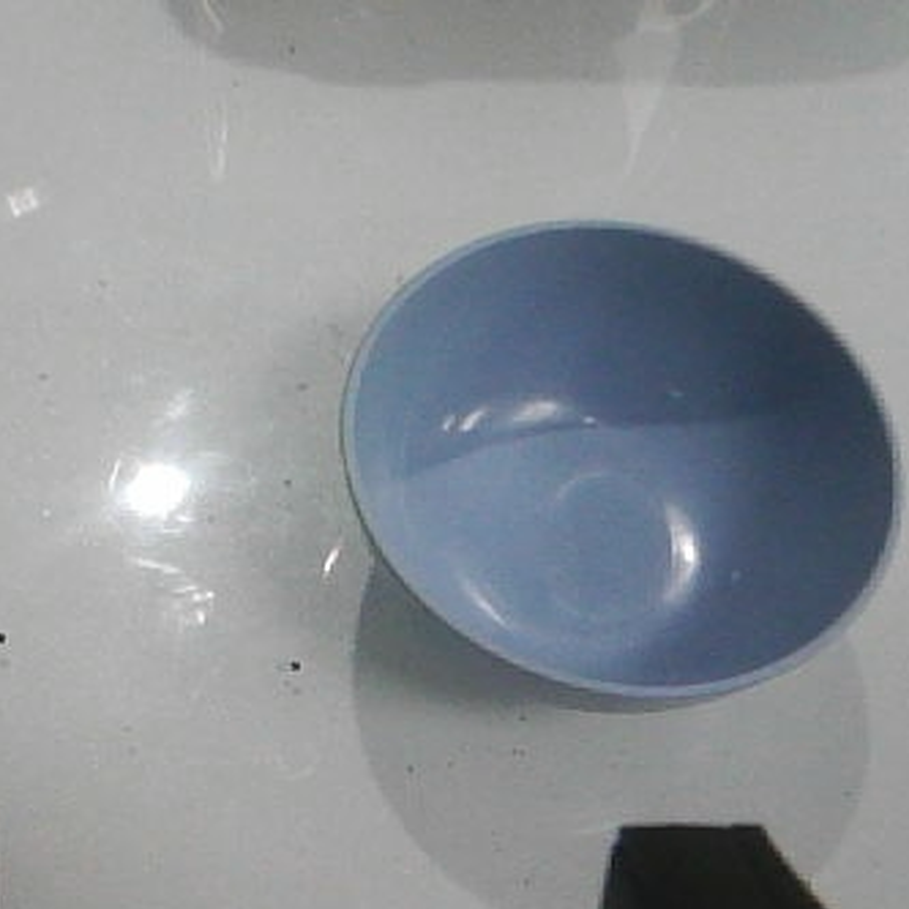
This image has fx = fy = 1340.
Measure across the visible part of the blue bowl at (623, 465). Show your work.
Physical span ≈ 13.2 cm
Edge pixels: (359, 356), (881, 564)
Span in the image = √((881 − 359)² + (564 − 356)²) = 562 px
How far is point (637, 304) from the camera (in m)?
0.365
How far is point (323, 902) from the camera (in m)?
0.327
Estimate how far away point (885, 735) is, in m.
0.353
